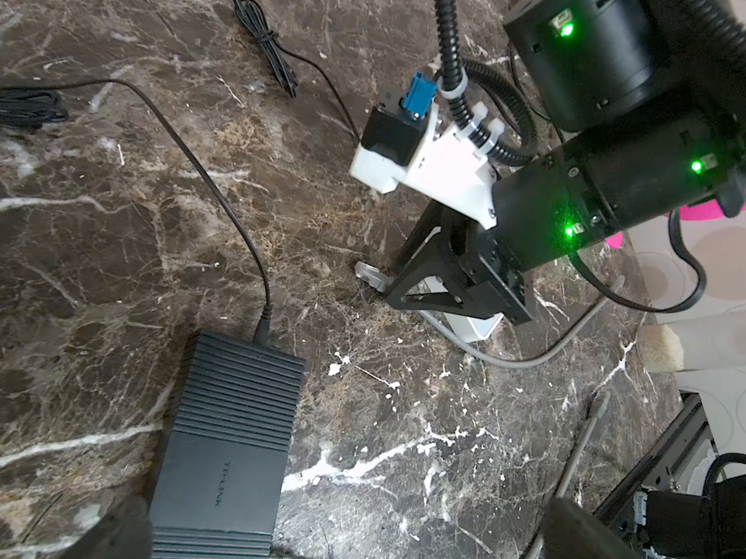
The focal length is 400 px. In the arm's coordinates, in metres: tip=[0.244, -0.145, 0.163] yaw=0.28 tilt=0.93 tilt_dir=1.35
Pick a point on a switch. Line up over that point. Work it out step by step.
Switch: at (226, 460)
Spot straight below the gripper: (197, 474)
Offset right in the picture ≈ 0.014 m
Offset up in the picture ≈ 0.005 m
Picture right, in the arm's axes = (cos(yaw), sin(yaw)) = (cos(0.28), sin(0.28)) = (0.961, 0.276)
Picture up, in the arm's axes = (-sin(yaw), cos(yaw)) = (-0.276, 0.961)
Move = offset right × picture right + offset up × picture up = 0.014 × (0.961, 0.276) + 0.005 × (-0.276, 0.961) = (0.012, 0.009) m
Target = tip + move = (0.244, -0.145) + (0.012, 0.009) = (0.256, -0.136) m
Length of the move = √(0.012² + 0.009²) = 0.015 m
Lined up already (within 0.02 m)? 0.015 < 0.02, so yes
